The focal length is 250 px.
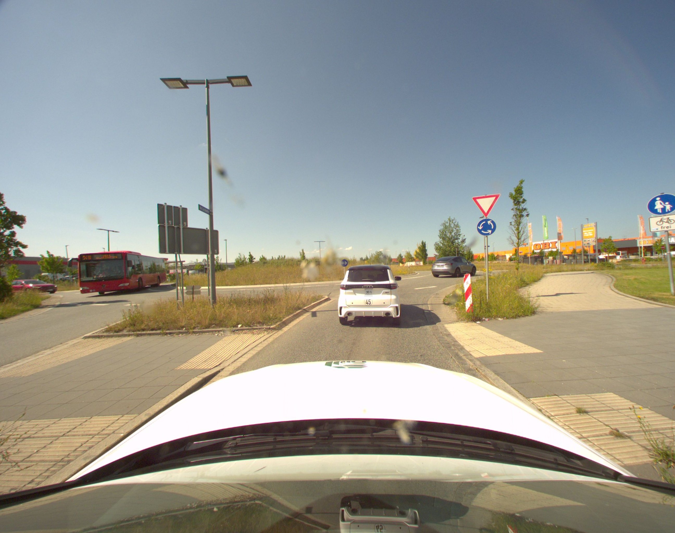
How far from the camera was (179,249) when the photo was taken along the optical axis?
8245 millimetres

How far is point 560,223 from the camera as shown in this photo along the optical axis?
47.4m

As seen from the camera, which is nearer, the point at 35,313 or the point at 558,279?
the point at 35,313

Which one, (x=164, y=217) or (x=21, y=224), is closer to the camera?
(x=164, y=217)

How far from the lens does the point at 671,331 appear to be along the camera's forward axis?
14.6ft

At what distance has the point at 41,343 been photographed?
18.3 ft

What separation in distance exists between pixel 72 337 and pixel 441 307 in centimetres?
982

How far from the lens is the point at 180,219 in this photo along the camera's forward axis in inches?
326

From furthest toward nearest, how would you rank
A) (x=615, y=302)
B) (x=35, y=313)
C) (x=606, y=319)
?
(x=35, y=313) > (x=615, y=302) > (x=606, y=319)

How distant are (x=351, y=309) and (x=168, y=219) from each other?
6.62 m

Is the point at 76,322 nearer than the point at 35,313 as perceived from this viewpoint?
Yes

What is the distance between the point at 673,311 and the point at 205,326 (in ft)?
35.1

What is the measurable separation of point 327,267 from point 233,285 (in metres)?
8.44

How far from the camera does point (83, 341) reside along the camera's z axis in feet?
18.2

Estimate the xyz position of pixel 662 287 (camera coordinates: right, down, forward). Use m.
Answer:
(10.72, 0.74, 8.46)

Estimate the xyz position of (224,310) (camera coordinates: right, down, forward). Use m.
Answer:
(-3.33, 1.27, 7.15)

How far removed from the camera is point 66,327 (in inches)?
292

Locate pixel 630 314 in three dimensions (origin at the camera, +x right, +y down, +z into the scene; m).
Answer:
(6.47, 1.11, 5.68)

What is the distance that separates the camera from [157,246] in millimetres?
7831

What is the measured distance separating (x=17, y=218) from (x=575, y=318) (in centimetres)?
2269

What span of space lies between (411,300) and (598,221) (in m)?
52.2

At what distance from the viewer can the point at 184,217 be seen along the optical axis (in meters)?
8.43

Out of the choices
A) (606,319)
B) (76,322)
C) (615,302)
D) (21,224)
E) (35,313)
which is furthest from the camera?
(21,224)
